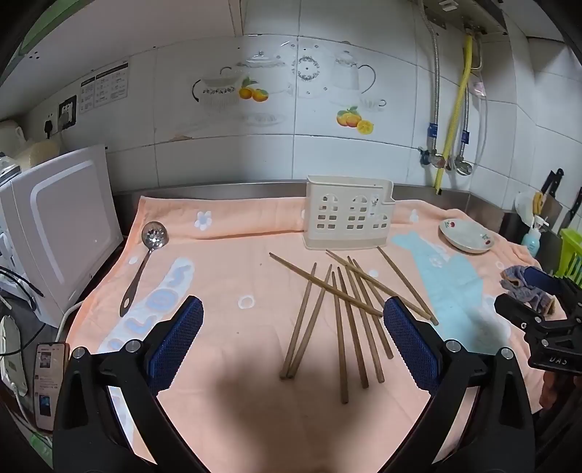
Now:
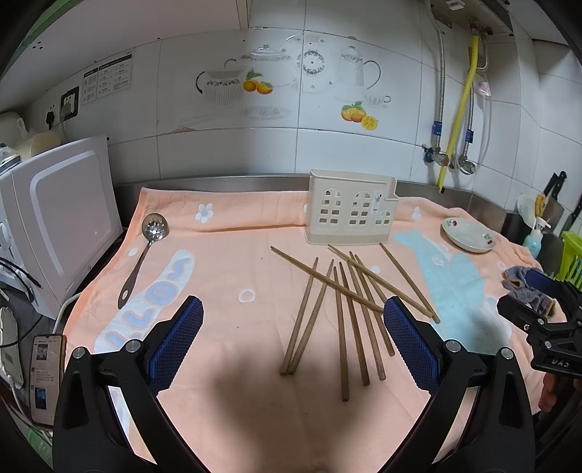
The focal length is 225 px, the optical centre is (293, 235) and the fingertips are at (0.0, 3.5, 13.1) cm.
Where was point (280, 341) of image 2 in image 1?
[279, 346]
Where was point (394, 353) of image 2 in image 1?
[393, 356]
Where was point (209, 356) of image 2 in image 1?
[210, 361]
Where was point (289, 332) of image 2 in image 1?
[289, 336]
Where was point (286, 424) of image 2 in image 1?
[287, 426]
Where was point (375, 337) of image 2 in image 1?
[374, 340]
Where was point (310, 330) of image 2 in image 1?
[309, 335]
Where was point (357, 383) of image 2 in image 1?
[356, 386]
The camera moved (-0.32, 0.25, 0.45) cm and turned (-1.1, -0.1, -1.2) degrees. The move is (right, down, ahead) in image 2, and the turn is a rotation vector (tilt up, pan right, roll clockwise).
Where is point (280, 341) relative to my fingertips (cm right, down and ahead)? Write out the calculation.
In image 1: (279, 346)
Lens distortion: small
Without the rotation = (279, 346) rotated by (1.1, 0.1, 1.2) degrees = (277, 340)
Shift in x = 277 − 280 = -3 px, too small to triangulate
Depth by eye ≈ 25.2 cm
Right of the camera ≈ -1.6 cm
Down from the camera ≈ 12.9 cm
Offset = (right, down, depth) − fingertips = (-1.6, 12.9, 25.2) − (0.0, 3.5, 13.1) = (-1.6, 9.4, 12.1) cm
Between the fingers? no
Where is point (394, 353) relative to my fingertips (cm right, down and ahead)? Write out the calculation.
In image 1: (393, 356)
Lens distortion: too large to triangulate
Depth by eye ≈ 23.4 cm
Right of the camera ≈ 12.8 cm
Down from the camera ≈ 14.9 cm
Offset = (right, down, depth) − fingertips = (12.8, 14.9, 23.4) − (0.0, 3.5, 13.1) = (12.8, 11.4, 10.3) cm
Between the fingers? no
